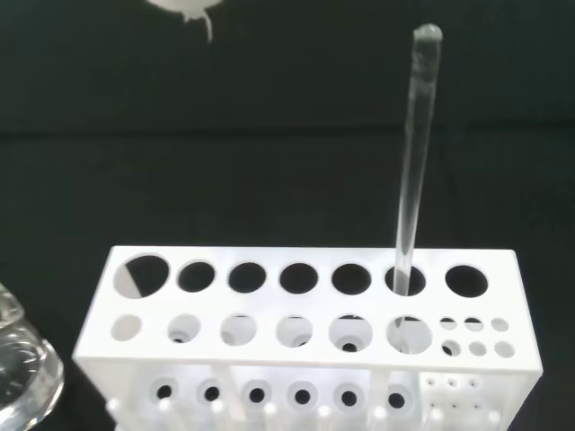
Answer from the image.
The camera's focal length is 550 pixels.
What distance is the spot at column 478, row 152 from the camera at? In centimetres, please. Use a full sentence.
The spot at column 478, row 152 sits 47.6 centimetres from the camera.
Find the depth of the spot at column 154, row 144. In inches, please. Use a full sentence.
Relative to the camera, the spot at column 154, row 144 sits at a depth of 20.2 inches.
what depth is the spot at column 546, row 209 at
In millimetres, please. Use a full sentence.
The range from the camera to the spot at column 546, row 209 is 429 millimetres.
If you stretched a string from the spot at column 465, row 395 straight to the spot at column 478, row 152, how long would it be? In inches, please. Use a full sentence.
A straight line from the spot at column 465, row 395 to the spot at column 478, row 152 would be 9.1 inches long.
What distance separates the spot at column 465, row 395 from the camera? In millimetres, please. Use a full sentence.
The spot at column 465, row 395 sits 320 millimetres from the camera.
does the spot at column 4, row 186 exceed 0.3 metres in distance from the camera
Yes
